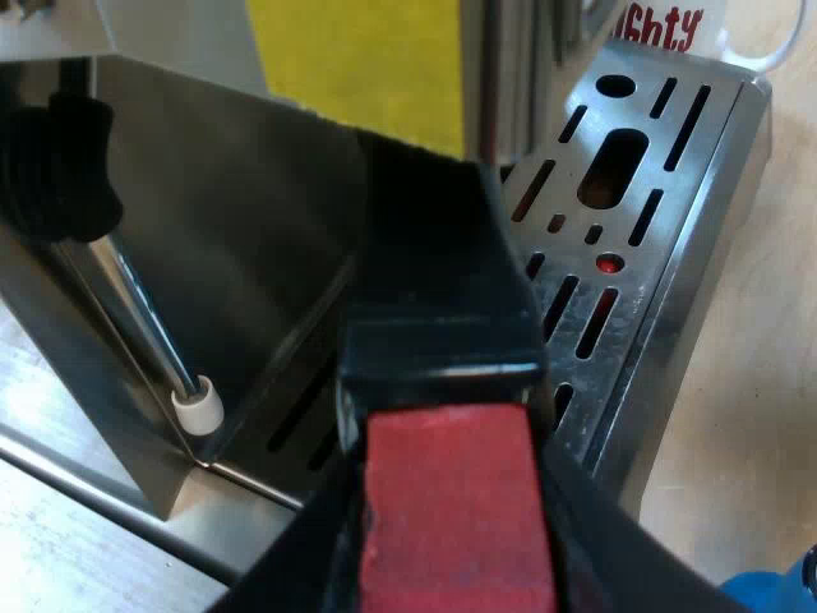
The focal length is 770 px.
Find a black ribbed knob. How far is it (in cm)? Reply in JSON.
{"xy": [58, 166], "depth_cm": 15.0}
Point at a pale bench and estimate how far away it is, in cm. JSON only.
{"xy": [741, 409], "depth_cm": 32.0}
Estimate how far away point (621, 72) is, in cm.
37.4
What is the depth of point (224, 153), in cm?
21.3
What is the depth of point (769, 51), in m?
0.49
